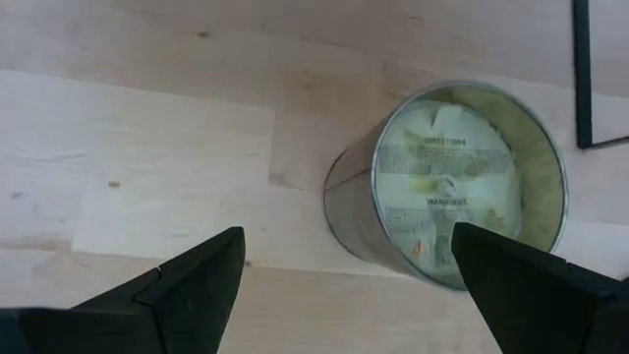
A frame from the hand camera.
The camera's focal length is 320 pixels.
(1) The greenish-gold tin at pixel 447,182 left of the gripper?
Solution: no
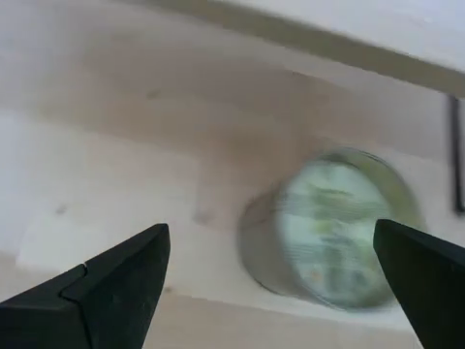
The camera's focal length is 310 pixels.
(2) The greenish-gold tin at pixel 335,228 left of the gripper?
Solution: no
